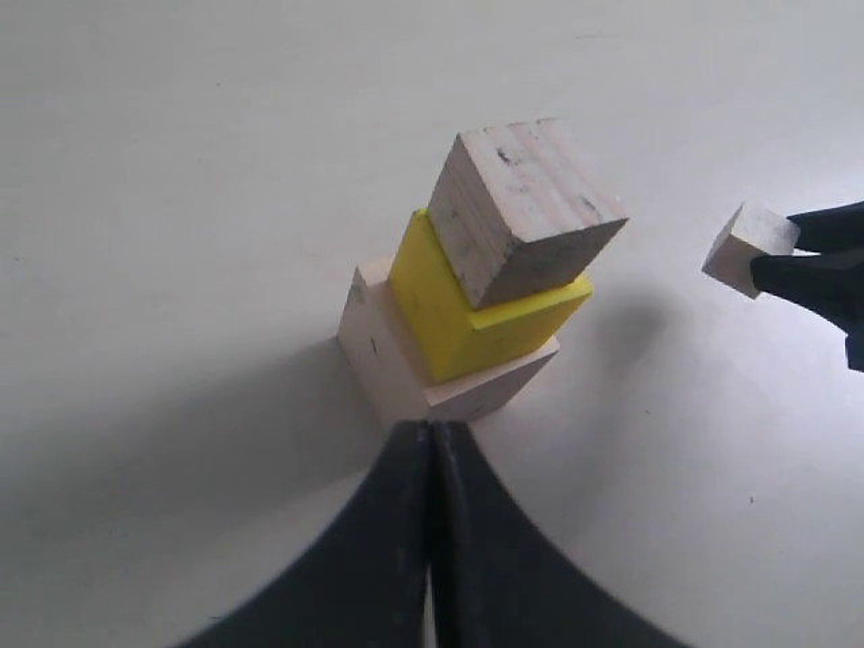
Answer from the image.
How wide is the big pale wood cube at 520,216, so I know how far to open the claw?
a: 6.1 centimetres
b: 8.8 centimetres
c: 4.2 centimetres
a
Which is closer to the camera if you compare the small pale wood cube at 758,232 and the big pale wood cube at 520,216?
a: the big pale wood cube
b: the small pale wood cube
a
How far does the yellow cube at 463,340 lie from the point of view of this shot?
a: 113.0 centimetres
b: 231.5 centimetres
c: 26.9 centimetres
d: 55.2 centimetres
c
